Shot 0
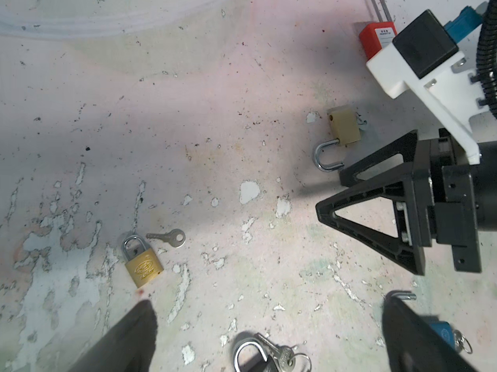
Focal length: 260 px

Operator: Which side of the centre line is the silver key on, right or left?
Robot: Left
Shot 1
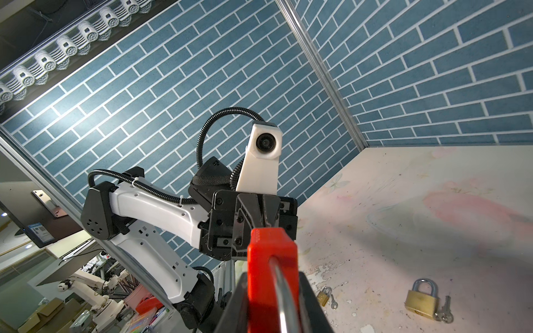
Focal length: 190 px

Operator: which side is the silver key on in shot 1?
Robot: Right
